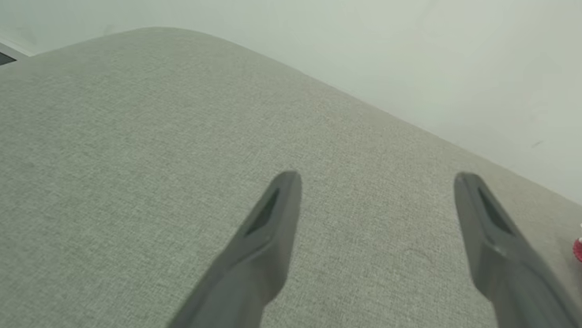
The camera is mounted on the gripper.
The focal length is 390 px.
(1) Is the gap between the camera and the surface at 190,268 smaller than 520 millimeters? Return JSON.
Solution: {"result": true}
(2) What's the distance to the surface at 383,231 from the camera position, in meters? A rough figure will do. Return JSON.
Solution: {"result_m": 0.27}
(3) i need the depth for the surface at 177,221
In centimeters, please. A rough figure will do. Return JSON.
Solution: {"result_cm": 25}
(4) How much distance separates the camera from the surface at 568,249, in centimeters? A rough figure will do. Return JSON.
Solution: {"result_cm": 32}
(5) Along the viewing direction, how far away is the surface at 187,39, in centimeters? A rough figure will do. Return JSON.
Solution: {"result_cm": 47}
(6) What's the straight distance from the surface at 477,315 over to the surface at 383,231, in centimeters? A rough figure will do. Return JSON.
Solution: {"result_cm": 8}
